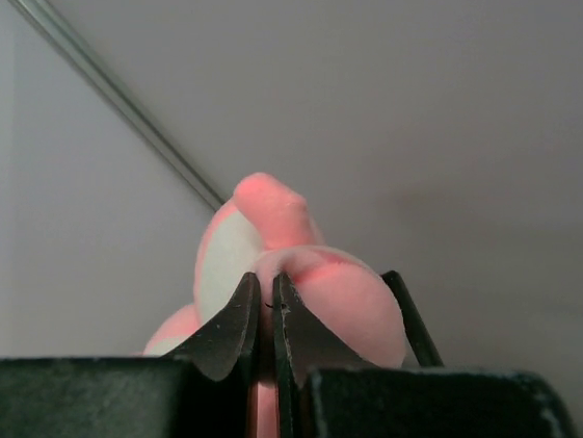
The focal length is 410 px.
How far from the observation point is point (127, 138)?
2.132ft

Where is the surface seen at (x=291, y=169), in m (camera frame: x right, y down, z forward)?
(0.000, -0.065, 0.535)

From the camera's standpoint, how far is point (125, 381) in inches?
1.28

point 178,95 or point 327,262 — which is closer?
point 327,262

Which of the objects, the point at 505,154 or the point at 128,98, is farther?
the point at 128,98

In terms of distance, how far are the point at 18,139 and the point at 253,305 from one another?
608 mm

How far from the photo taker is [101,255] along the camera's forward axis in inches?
24.33

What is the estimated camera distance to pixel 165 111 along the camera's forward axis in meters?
0.613

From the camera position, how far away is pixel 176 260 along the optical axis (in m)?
0.682

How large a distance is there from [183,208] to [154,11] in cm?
32.2

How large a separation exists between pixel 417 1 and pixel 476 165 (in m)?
0.146

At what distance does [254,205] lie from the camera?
17.1 centimetres

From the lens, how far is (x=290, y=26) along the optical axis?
0.368 meters

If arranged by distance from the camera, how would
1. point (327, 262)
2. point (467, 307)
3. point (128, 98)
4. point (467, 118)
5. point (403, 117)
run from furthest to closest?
point (128, 98) → point (467, 307) → point (403, 117) → point (467, 118) → point (327, 262)

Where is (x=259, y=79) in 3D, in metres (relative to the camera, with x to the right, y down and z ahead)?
(-0.035, -0.151, 0.442)

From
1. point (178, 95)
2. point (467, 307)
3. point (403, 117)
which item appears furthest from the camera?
point (178, 95)

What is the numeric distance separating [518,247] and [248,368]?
398mm

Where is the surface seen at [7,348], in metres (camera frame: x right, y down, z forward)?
(-0.391, 0.177, 0.539)

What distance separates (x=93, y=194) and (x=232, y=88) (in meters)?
0.295

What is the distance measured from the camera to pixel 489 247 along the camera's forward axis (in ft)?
1.374

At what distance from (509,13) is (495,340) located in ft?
1.354

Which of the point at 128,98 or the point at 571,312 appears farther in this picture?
the point at 128,98

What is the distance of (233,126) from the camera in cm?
53.8
